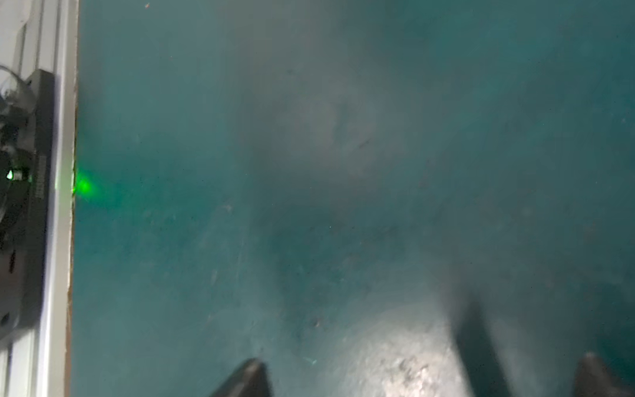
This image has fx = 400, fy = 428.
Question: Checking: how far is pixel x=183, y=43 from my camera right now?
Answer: 28.3 cm

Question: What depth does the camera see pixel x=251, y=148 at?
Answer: 21.9 cm

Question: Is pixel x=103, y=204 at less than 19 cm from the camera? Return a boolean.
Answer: false

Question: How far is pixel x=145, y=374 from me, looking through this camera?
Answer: 23.1 cm

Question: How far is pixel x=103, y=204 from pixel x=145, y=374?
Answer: 11.2 cm

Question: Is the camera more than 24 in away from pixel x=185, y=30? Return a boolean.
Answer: false

